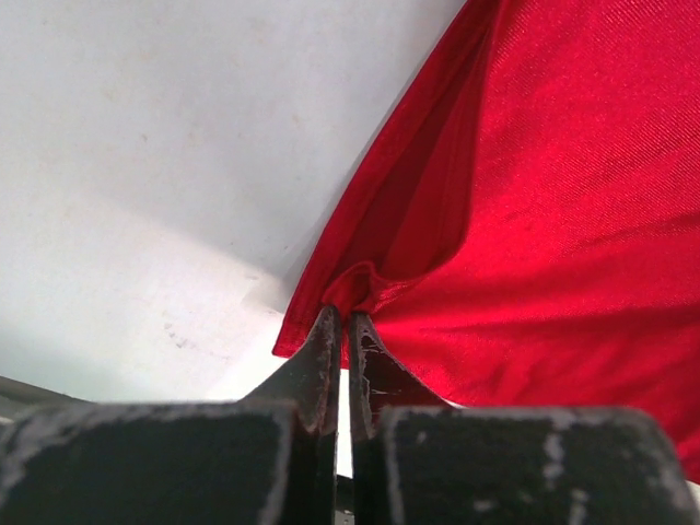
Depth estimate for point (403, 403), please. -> roughly 7.9 cm
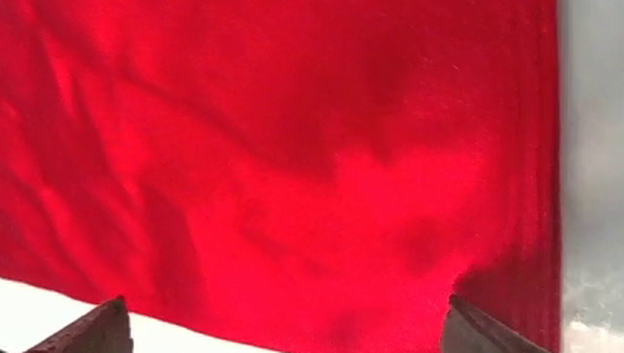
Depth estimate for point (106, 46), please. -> roughly 16.6 cm
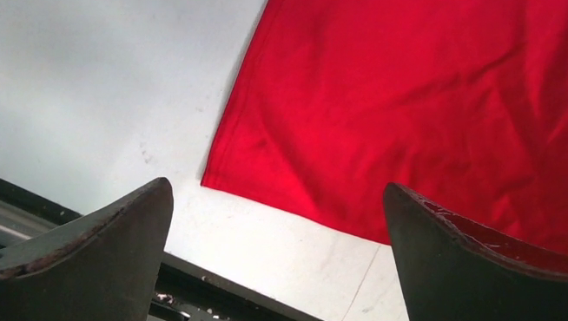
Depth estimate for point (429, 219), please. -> roughly 10.7 cm
